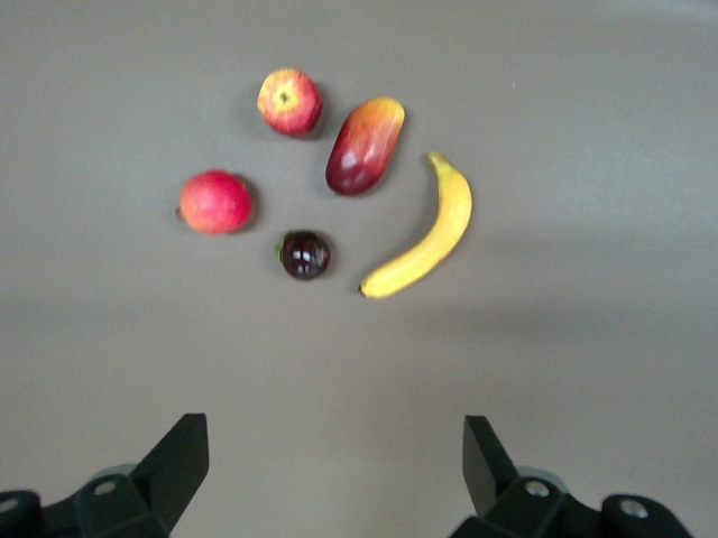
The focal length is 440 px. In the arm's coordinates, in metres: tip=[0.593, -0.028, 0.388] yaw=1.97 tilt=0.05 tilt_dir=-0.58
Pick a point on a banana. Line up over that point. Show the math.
Banana: at (410, 266)
Where the gripper would land: (367, 289)
Error right in the image ≈ 0.051 m
Error up in the image ≈ 0.028 m
Image right, in the arm's axes = (cos(yaw), sin(yaw)) = (cos(1.97), sin(1.97)) = (-0.389, 0.921)
Image up, in the arm's axes = (-sin(yaw), cos(yaw)) = (-0.921, -0.389)
Move = error right · image right + error up · image up = 0.051 · (-0.389, 0.921) + 0.028 · (-0.921, -0.389) = (-0.046, 0.036) m
New position = tip + move = (0.593, -0.028) + (-0.046, 0.036) = (0.547, 0.008) m
Length of the move = √((-0.046)² + 0.036²) = 0.058 m
Lined up before the move (within 0.02 m)? 0.058 ≥ 0.02, so no
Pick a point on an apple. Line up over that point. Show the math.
Apple: at (290, 101)
Where the gripper would land: (367, 289)
Error right in the image ≈ -0.076 m
Error up in the image ≈ 0.212 m
Image right, in the arm's axes = (cos(yaw), sin(yaw)) = (cos(1.97), sin(1.97)) = (-0.389, 0.921)
Image up, in the arm's axes = (-sin(yaw), cos(yaw)) = (-0.921, -0.389)
Move = error right · image right + error up · image up = -0.076 · (-0.389, 0.921) + 0.212 · (-0.921, -0.389) = (-0.166, -0.152) m
New position = tip + move = (0.593, -0.028) + (-0.166, -0.152) = (0.427, -0.180) m
Length of the move = √((-0.166)² + (-0.152)²) = 0.225 m
Lined up before the move (within 0.02 m)? 0.225 ≥ 0.02, so no
